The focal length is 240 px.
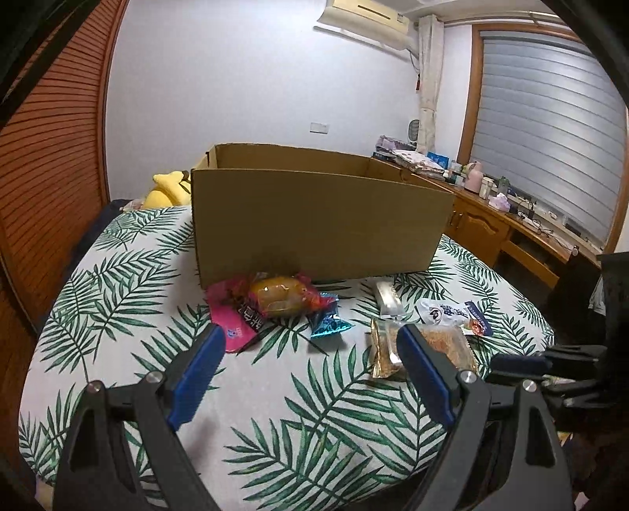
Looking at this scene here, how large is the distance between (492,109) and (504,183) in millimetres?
701

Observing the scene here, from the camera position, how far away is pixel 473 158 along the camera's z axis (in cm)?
158.5

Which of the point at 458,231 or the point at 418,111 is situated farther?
the point at 418,111

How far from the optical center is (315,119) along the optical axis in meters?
1.87

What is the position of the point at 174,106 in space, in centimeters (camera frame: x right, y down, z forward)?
(-109.2, -122.2, 137.9)

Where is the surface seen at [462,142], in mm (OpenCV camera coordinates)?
(1278, -1014, 1589)

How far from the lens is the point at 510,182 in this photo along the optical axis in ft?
4.28

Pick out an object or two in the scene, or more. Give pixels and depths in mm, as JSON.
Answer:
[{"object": "yellow plush toy", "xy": [169, 191], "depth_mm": 776}]

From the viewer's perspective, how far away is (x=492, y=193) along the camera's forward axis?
1355 millimetres

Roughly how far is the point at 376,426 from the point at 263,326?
127mm

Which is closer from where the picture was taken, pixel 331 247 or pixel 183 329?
pixel 183 329

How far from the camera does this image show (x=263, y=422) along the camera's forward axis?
0.13 meters

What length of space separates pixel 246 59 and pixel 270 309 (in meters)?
2.08

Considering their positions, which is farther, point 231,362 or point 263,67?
point 263,67

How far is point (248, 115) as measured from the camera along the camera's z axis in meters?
1.66

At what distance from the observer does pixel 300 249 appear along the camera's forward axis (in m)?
0.24

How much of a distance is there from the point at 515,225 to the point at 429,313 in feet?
4.18

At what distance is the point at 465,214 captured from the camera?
132.2 cm
